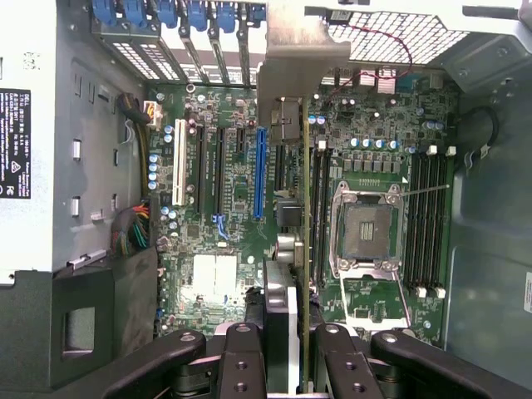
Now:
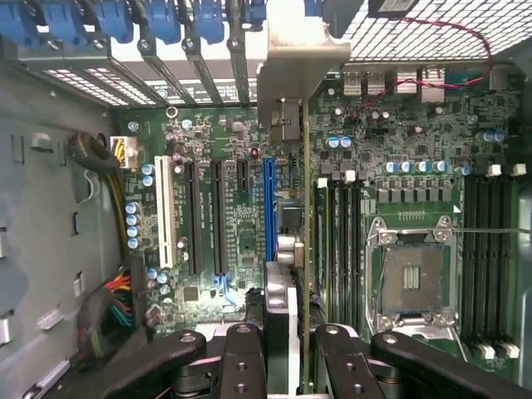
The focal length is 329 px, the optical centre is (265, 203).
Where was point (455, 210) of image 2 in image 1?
[404, 181]
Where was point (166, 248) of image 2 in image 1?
[178, 189]
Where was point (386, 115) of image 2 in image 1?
[352, 101]
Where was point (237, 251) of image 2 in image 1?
[232, 199]
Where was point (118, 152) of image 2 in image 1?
[149, 112]
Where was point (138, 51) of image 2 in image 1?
[178, 34]
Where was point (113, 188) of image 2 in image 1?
[141, 140]
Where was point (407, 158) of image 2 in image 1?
[368, 137]
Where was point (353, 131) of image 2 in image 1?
[328, 113]
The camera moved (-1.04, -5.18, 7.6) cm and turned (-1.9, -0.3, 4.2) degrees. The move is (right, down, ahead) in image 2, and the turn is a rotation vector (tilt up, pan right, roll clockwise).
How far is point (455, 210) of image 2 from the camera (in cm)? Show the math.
Same point in image 1: (404, 181)
Lens distortion: small
Corrected for the turn = (404, 181) rotated by (1.9, 0.3, -4.2) degrees = (404, 160)
Parallax in x = 404 − 455 = -51 px
Pixels from centre = 404 − 265 = 139 px
Depth = (focal length × move right − pixels from centre × move ahead) / parallax = (329 × (-1.04) − 139 × 7.6) / (-51) = (-342.16 − 1056.4) / (-51) = -1398.56 / (-51) = 27.4 cm
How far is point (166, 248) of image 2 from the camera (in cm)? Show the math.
Same point in image 1: (178, 189)
Lens distortion: small
Corrected for the turn = (178, 189) rotated by (1.9, 0.3, -4.2) degrees = (179, 184)
Parallax in y = 184 − 248 = -64 px
Pixels from centre = 184 − 203 = -19 px
Depth = (focal length × move down − pixels from centre × move ahead) / parallax = (329 × (-5.18) − (-19) × 7.6) / (-64) = (-1704.22 − (-144.4)) / (-64) = -1559.82 / (-64) = 24.4 cm
